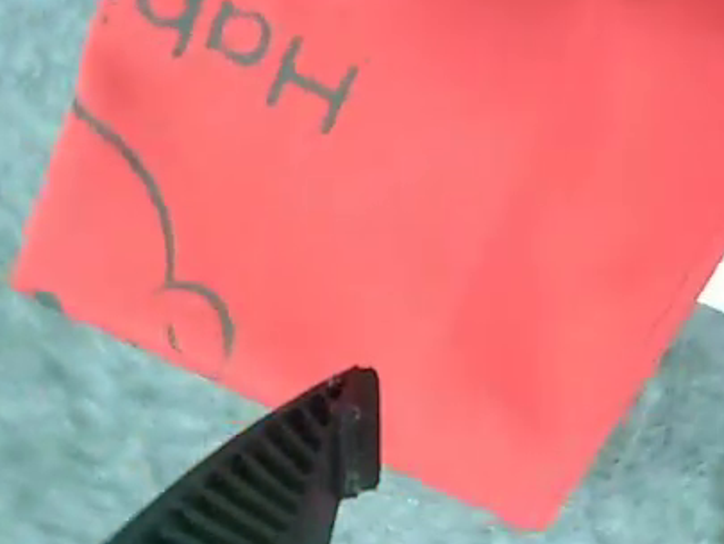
range the spot at pixel column 192, row 104 to the spot at pixel column 494, row 387 (centimeters) ... 11
the spot at pixel column 252, row 140 distance from viewpoint (centimeters) ... 20
depth of the spot at pixel column 360, row 194 (centimeters) ... 20
range the spot at pixel column 360, row 194 to the spot at pixel column 680, row 346 (centimeters) ... 9
distance the spot at pixel column 515, row 333 to the spot at pixel column 342, row 169 (centimeters) ... 6
